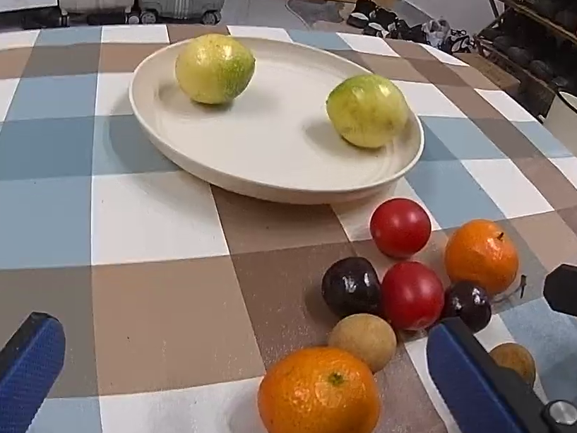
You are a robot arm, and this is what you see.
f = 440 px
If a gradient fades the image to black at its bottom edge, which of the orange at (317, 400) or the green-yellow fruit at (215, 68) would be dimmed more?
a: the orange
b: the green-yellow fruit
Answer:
a
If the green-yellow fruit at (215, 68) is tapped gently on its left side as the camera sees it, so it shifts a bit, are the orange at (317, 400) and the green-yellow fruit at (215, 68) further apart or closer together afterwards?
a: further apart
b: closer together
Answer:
b
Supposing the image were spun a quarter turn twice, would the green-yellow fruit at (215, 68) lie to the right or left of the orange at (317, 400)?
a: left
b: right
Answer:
b
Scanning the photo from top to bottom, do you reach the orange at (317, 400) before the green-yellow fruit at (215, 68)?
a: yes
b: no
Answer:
b
